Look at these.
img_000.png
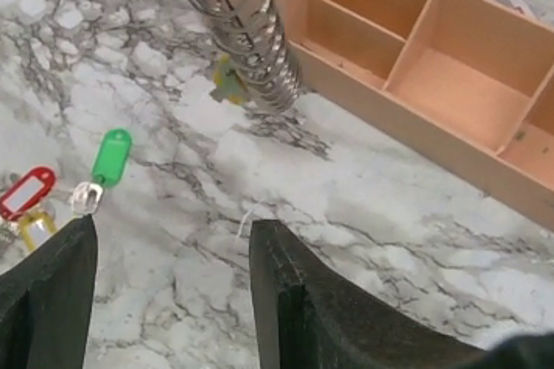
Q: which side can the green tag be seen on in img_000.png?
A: left
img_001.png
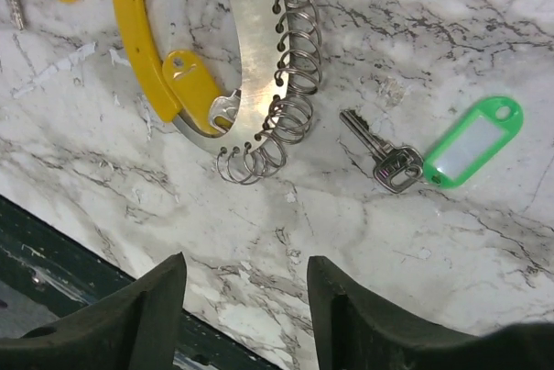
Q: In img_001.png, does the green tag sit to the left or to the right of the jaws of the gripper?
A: right
